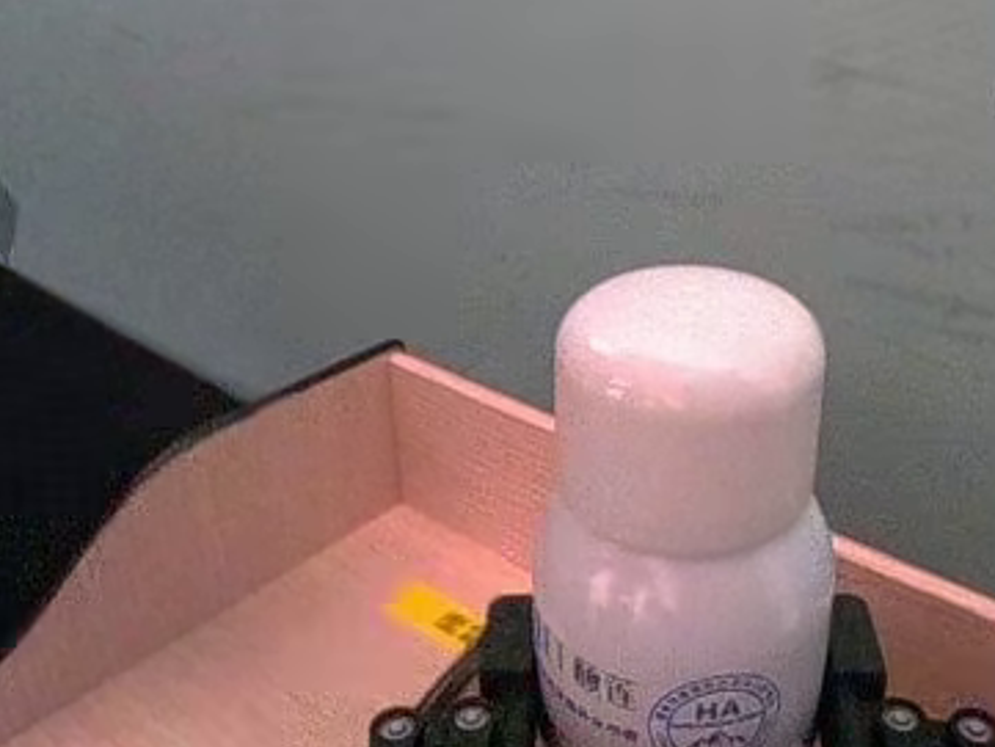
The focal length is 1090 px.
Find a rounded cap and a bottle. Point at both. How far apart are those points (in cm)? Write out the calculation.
Rounded cap: pixel (684, 365), depth: about 12.0 cm
Bottle: pixel (684, 563), depth: about 12.8 cm
Difference in the image plane: about 2.4 cm
Depth difference = 12.8 - 12.0 = 0.8 cm
Straight-line distance = sqrt(difference in the image plane^2 + depth difference^2) = sqrt(2.4^2 + 0.8^2) = 2.5 cm
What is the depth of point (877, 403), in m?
0.328
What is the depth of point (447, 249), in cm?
43.2
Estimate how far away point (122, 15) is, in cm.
53.1
